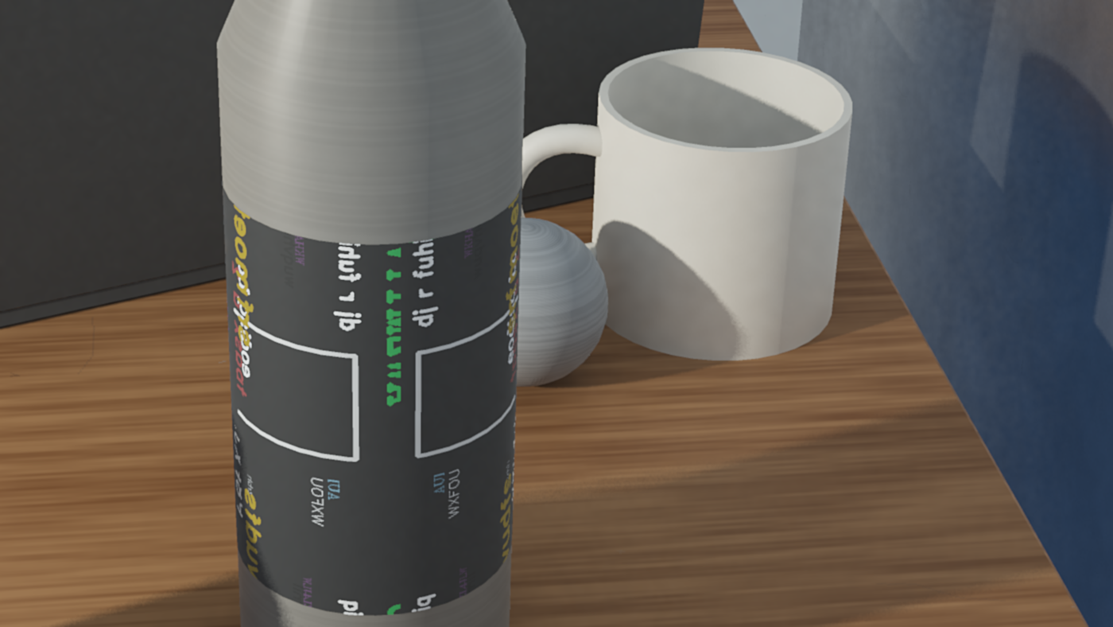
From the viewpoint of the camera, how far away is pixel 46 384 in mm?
793

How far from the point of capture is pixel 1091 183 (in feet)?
2.98

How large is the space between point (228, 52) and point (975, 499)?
306 mm

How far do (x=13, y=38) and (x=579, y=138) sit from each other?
19.3cm

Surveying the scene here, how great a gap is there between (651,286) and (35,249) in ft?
0.70

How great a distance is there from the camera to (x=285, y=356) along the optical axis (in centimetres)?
58.9

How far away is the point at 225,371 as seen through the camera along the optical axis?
80.4 cm

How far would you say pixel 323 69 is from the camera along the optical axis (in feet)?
1.80

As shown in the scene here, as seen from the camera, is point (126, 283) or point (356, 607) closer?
point (356, 607)

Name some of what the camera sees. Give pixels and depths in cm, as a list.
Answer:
- mug (712, 211): 79.4 cm

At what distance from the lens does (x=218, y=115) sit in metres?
0.82

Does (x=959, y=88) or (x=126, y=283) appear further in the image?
(x=959, y=88)

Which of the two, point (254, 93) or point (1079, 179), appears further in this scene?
point (1079, 179)

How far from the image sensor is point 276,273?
57.8cm

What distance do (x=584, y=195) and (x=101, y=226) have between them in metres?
0.20

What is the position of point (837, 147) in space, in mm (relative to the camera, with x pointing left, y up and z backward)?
(-96, 57, -804)

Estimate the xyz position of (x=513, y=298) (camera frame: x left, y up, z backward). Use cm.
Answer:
(1.1, 0.4, -60.6)

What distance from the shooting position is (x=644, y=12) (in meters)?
0.89
